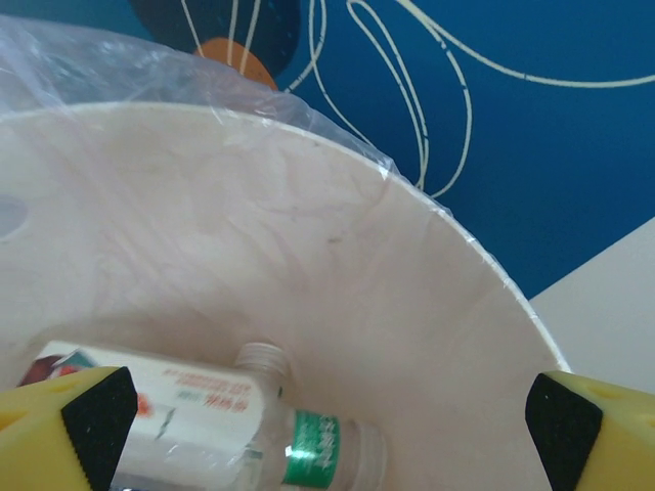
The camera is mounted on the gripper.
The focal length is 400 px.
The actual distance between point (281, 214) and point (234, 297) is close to 81mm.
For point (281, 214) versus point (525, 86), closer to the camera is point (525, 86).
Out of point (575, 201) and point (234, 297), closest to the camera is point (575, 201).
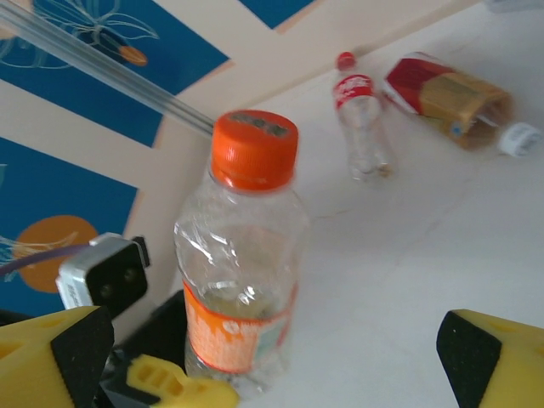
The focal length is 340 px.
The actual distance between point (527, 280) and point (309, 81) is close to 495mm.
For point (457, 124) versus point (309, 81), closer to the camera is point (457, 124).
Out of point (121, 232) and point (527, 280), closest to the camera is point (527, 280).
